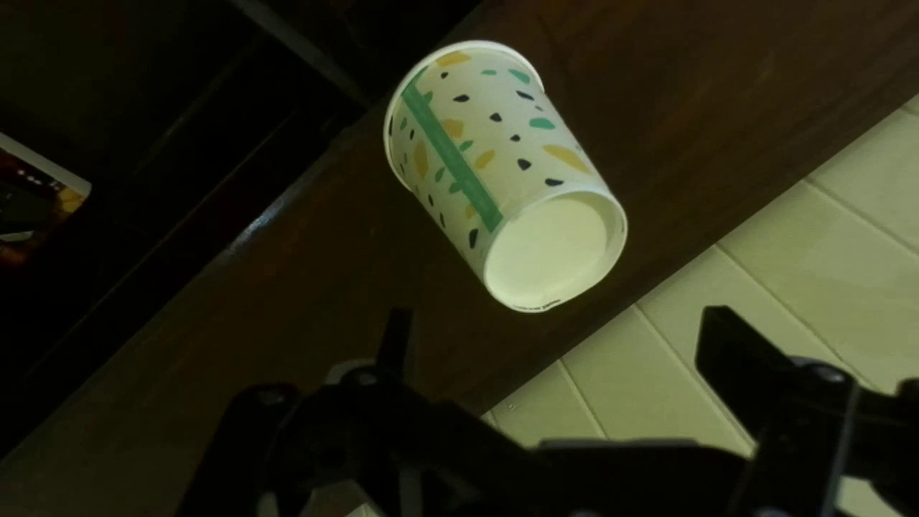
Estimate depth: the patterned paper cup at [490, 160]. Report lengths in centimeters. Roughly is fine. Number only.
20
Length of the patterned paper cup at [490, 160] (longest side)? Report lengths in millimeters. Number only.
130
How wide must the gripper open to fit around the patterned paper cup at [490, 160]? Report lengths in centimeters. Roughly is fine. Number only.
7
